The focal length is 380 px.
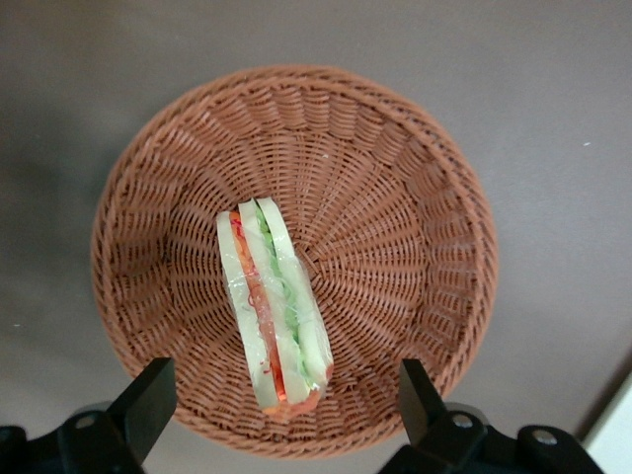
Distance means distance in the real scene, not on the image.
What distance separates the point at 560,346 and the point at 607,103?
205 millimetres

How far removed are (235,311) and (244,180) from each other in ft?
0.357

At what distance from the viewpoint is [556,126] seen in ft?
0.995

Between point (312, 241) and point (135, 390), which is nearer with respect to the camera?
point (135, 390)

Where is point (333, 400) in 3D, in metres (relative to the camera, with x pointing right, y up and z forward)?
(0.012, -0.133, 0.320)

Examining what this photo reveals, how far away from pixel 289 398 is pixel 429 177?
0.175 m

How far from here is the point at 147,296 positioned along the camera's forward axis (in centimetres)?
30.7

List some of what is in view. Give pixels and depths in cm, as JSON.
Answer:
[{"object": "sandwich", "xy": [276, 301], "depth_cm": 24.2}]

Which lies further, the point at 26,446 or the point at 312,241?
the point at 312,241

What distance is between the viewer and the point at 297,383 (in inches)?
8.40

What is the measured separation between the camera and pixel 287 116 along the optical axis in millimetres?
281

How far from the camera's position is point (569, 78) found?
297 millimetres

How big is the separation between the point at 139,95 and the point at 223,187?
10.0 centimetres

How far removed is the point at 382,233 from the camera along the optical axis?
0.306 meters

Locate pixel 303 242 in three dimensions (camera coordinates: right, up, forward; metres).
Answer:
(-0.012, 0.000, 0.308)

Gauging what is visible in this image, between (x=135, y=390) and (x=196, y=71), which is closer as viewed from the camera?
(x=135, y=390)

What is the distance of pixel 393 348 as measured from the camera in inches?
12.76

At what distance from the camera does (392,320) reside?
319mm
